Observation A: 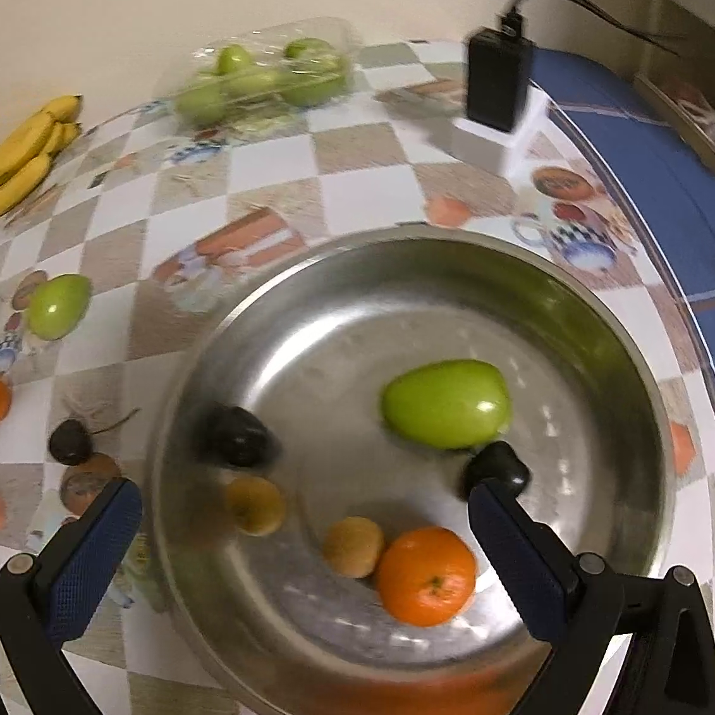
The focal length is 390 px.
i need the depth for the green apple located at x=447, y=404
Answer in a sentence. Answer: The green apple located at x=447, y=404 lies at roughly 141 millimeters from the camera.
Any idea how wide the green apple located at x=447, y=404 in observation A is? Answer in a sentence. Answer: The physical width of the green apple located at x=447, y=404 in observation A comes out to 36 millimeters.
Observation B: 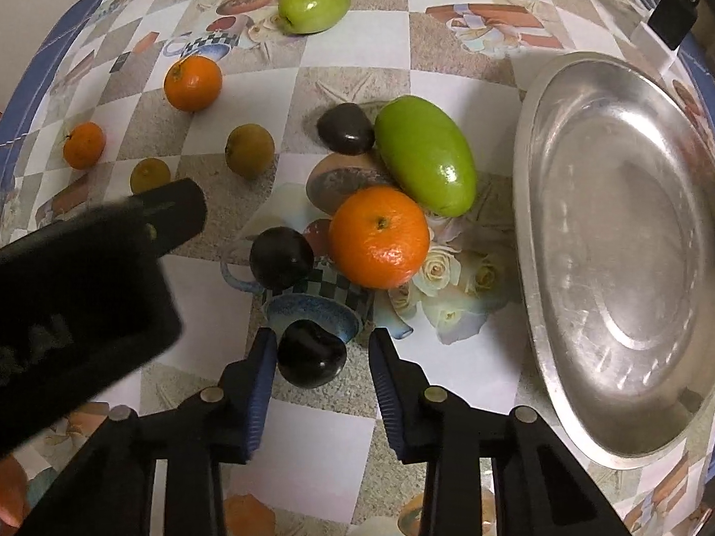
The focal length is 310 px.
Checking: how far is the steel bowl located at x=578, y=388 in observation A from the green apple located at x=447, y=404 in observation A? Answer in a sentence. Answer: Taking depth into account, the steel bowl located at x=578, y=388 in observation A and the green apple located at x=447, y=404 in observation A are 80 millimeters apart.
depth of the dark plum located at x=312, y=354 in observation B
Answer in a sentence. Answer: The distance from the camera to the dark plum located at x=312, y=354 in observation B comes out to 116 millimeters.
